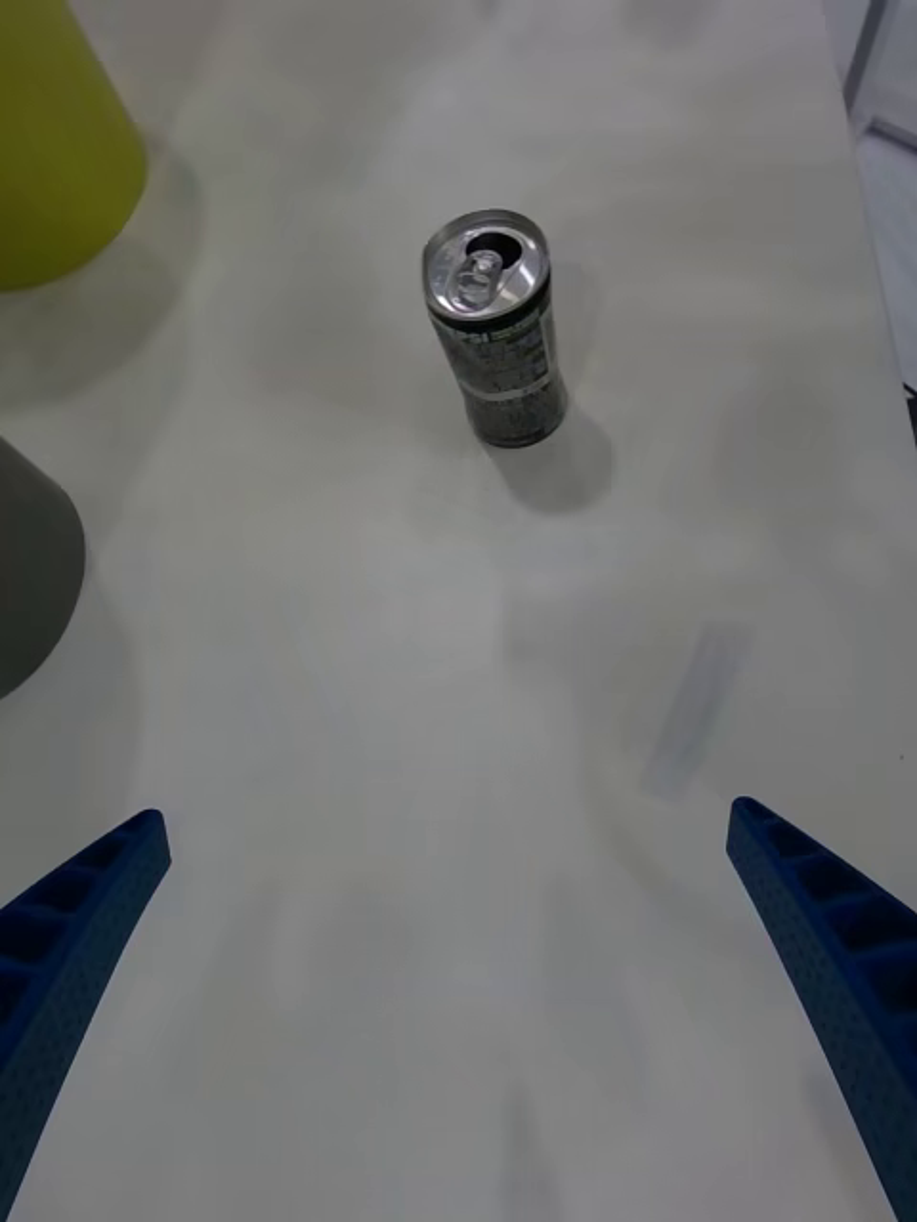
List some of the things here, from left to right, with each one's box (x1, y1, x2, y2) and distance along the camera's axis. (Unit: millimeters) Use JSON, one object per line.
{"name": "yellow-green cup", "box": [0, 0, 145, 288], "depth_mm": 446}
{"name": "silver soda can", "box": [422, 210, 565, 447], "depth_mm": 292}

